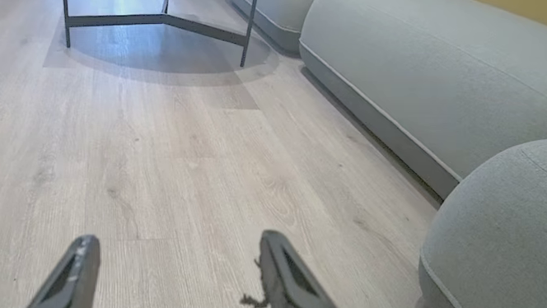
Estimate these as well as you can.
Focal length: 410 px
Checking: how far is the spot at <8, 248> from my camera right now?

The depth is 63 centimetres.

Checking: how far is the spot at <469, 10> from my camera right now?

The depth is 133 centimetres.

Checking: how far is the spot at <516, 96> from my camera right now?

The depth is 88 centimetres.

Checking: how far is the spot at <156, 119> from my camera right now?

The depth is 116 centimetres.

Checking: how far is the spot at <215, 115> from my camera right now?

The depth is 125 centimetres.

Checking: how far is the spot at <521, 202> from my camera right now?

The depth is 56 centimetres.

